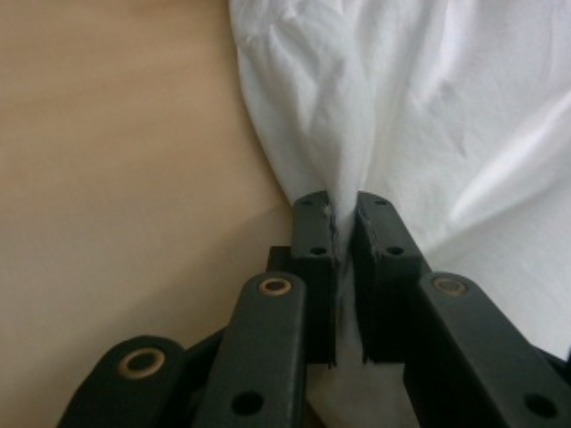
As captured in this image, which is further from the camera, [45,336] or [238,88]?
[238,88]

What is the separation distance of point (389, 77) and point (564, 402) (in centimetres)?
12.6

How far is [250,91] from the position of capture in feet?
0.404

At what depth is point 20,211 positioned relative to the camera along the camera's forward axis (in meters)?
0.106

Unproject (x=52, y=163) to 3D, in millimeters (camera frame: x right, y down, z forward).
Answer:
(-66, -14, 112)

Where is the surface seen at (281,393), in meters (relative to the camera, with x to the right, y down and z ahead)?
(-0.001, 0.023, 0.050)

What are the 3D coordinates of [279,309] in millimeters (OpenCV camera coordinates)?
(-1, 16, 66)

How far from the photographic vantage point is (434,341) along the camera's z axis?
0.063 m

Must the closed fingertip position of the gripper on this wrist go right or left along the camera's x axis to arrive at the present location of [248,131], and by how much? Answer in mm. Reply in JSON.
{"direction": "left", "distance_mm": 26}

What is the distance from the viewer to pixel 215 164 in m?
0.126

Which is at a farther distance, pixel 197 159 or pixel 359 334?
pixel 197 159

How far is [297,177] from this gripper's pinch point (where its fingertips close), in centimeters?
2.2

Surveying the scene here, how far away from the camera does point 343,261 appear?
96mm

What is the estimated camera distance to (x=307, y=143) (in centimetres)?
11.1

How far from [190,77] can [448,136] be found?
9.6cm

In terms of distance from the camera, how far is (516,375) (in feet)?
0.164

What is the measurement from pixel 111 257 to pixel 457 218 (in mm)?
114

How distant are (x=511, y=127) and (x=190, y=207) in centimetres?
13.8

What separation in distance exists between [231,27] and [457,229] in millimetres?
107

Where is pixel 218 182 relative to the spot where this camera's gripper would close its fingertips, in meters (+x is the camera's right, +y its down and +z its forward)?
(-0.036, -0.017, 0.011)

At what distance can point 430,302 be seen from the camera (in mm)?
66

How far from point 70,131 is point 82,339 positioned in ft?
0.197

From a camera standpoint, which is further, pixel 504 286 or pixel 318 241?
pixel 504 286

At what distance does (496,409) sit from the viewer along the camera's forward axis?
0.045 metres

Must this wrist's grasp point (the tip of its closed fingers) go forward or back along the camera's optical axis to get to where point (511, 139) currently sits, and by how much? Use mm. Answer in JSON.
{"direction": "forward", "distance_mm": 49}
